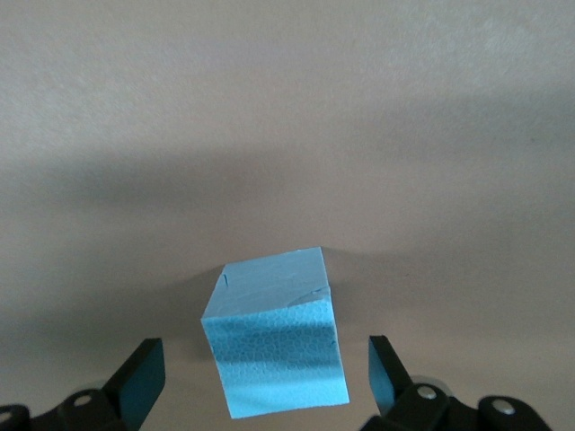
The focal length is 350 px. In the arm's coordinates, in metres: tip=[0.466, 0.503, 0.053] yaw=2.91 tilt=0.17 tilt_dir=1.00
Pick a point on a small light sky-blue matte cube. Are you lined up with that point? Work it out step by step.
Small light sky-blue matte cube: pixel (277, 345)
Spot straight below the gripper: (266, 343)
Offset right in the image: about 0.006 m
Offset up in the image: about 0.005 m
Image right, in the arm's axes = (cos(yaw), sin(yaw)) = (cos(2.91), sin(2.91)) = (-0.973, 0.230)
Image up, in the arm's axes = (-sin(yaw), cos(yaw)) = (-0.230, -0.973)
Move = offset right * image right + offset up * image up = 0.006 * (-0.973, 0.230) + 0.005 * (-0.230, -0.973) = (-0.007, -0.003) m
New position = tip + move = (0.466, 0.503) + (-0.007, -0.003) = (0.459, 0.500) m
Length of the move = sqrt((-0.007)^2 + (-0.003)^2) = 0.008 m
Lined up (within 0.02 m)? 0.008 < 0.02, so yes
